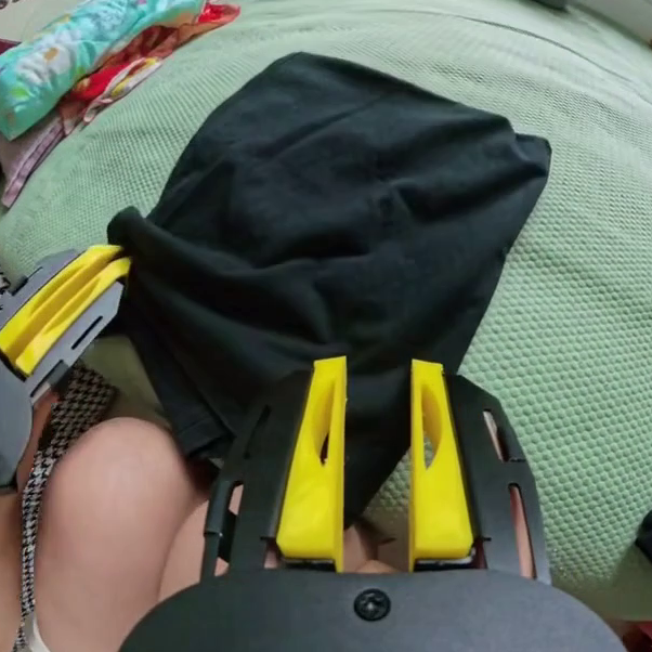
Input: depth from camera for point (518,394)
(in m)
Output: 0.159
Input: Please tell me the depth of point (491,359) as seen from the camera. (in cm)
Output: 17.0
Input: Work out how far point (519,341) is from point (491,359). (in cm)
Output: 2.5
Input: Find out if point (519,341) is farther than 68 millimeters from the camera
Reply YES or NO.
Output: YES
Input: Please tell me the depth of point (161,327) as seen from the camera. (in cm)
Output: 22.0
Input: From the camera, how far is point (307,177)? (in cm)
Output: 21.2
